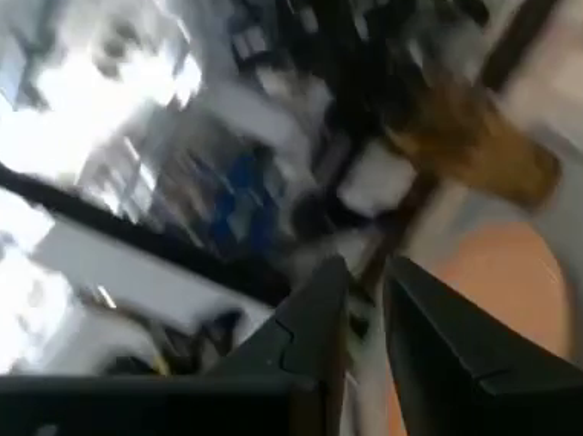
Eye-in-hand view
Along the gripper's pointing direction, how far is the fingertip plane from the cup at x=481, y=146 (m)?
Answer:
Around 0.344 m to go.
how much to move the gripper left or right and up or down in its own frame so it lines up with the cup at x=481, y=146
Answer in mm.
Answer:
It's 136 mm to the right and 61 mm down in the gripper's frame.
